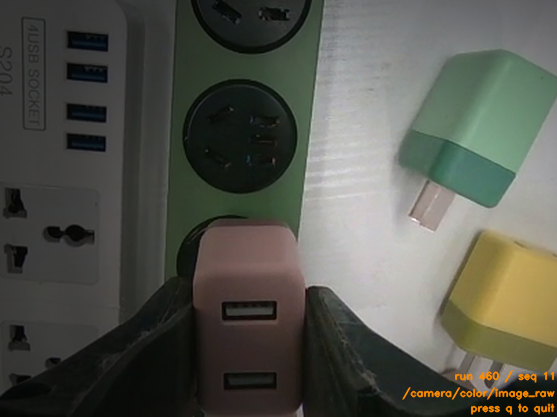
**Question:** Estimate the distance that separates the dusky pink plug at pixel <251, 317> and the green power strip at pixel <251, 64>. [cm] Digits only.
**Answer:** 8.4

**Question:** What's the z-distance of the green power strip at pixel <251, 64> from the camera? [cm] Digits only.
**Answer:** 16.9

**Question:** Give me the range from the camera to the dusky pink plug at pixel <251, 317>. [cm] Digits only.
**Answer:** 12.4

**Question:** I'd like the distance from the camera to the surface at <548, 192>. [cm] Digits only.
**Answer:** 21.8

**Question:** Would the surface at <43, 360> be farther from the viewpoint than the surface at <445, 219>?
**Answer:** no

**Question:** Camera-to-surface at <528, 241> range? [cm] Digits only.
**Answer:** 22.3

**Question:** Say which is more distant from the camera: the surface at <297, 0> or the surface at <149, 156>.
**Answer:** surface at <149, 156>

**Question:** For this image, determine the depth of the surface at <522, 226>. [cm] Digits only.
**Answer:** 22.1

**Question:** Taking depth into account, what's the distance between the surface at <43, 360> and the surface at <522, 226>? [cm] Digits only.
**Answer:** 19.2

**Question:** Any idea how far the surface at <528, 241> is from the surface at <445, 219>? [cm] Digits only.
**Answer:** 3.7

